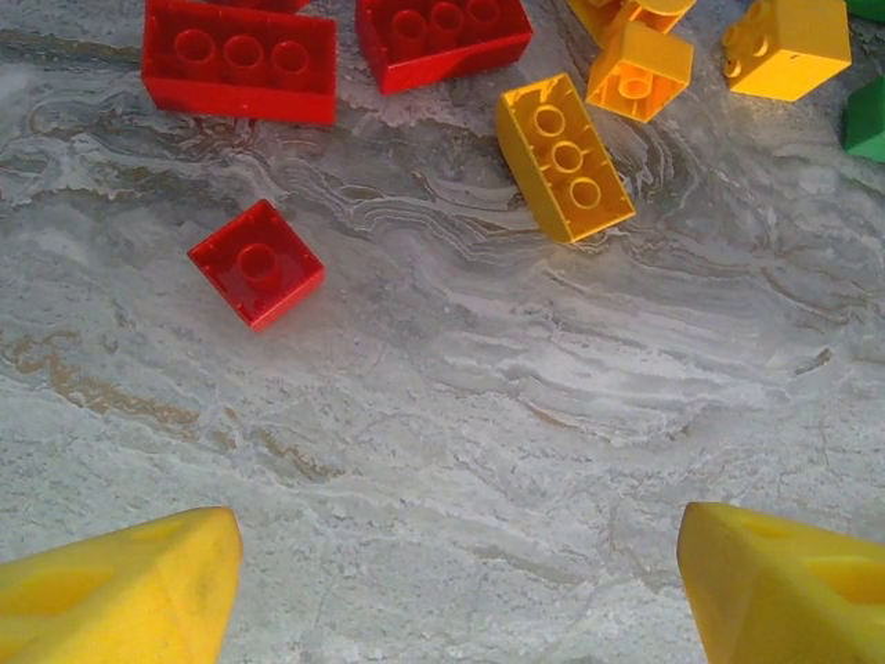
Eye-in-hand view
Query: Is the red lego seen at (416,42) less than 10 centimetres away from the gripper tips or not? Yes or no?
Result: no
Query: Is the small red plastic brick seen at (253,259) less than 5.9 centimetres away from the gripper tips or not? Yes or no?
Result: no
